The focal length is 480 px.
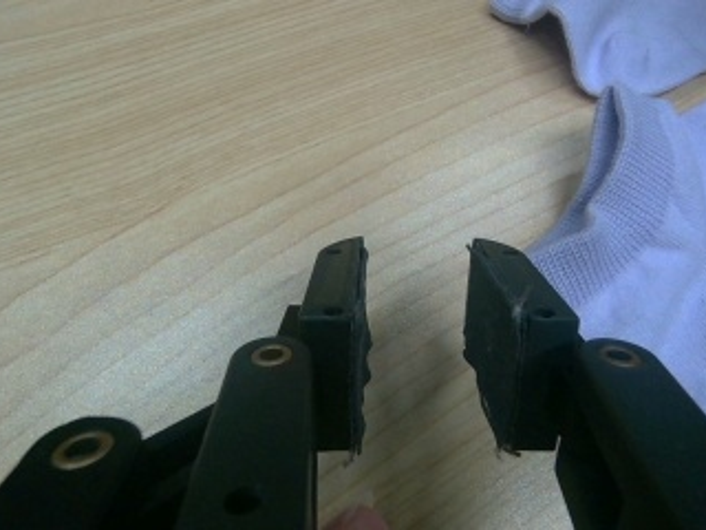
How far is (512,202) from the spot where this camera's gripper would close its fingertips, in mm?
42

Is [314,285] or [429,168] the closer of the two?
[314,285]

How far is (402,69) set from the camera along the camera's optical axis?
152 millimetres

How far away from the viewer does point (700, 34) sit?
158 mm

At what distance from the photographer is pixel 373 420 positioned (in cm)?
10.6

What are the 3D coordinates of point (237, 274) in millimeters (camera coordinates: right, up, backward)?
(-29, -2, -121)

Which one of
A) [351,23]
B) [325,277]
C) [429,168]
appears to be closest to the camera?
[325,277]

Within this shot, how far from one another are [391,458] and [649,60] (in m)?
0.149

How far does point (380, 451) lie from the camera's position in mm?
104

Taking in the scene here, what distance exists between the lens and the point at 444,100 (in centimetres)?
14.6

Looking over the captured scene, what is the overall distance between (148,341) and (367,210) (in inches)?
2.49

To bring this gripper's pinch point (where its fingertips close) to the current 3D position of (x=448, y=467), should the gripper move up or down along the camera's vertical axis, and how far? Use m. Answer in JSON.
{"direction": "down", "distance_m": 0.037}

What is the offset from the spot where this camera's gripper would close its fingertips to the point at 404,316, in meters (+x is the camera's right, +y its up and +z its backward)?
(-0.002, -0.006, -0.005)

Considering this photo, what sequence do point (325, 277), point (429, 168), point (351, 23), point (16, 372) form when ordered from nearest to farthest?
point (325, 277), point (16, 372), point (429, 168), point (351, 23)

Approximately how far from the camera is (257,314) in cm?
11.7

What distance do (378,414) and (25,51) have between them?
0.157 m

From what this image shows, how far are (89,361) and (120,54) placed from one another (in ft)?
0.328

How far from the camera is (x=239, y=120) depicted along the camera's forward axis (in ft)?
0.468

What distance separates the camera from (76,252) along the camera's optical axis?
124 mm

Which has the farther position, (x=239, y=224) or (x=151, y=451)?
(x=239, y=224)

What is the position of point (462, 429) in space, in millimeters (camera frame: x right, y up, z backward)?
(24, -37, -105)

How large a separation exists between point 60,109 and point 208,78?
4.4cm

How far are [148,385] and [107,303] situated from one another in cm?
2.4

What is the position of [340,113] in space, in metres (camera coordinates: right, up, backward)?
(-0.004, 0.046, -0.144)

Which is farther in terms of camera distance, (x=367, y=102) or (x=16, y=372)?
(x=367, y=102)

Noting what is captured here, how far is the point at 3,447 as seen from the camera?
0.342 feet

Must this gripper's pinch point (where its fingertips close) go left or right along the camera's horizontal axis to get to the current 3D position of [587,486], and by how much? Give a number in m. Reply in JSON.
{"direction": "right", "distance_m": 0.017}
